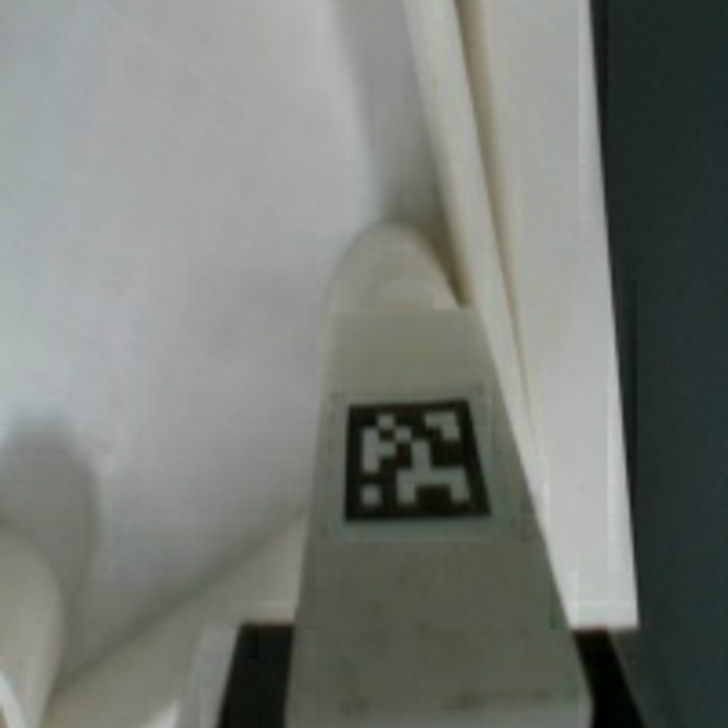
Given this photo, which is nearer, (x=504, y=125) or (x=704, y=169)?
(x=504, y=125)

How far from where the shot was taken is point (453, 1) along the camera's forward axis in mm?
111

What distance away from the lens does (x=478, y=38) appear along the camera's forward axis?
112mm

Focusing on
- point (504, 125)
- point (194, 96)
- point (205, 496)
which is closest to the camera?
point (504, 125)

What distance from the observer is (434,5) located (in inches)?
4.42

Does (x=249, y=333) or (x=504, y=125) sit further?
(x=249, y=333)

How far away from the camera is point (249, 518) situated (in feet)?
0.53

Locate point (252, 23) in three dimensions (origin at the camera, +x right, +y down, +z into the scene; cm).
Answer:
(-2.6, -4.4, 13.4)

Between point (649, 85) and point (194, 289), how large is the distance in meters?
0.12

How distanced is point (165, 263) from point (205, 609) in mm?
56

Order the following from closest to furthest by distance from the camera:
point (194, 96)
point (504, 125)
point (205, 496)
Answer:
point (504, 125) → point (194, 96) → point (205, 496)

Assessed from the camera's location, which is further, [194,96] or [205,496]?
[205,496]

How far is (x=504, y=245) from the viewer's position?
4.80 inches

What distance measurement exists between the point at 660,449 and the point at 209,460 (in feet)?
0.43

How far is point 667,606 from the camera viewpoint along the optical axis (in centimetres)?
18.4

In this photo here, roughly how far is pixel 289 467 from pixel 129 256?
0.05 m

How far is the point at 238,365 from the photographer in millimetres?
152

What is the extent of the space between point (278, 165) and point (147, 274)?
36mm

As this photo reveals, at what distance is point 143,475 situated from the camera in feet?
0.52

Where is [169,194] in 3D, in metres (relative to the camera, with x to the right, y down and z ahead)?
(-0.047, -0.023, 0.141)

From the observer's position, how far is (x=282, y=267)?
14.8 centimetres

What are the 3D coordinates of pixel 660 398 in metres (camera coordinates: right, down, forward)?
(0.087, 0.006, 0.167)

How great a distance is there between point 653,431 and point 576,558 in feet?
0.15
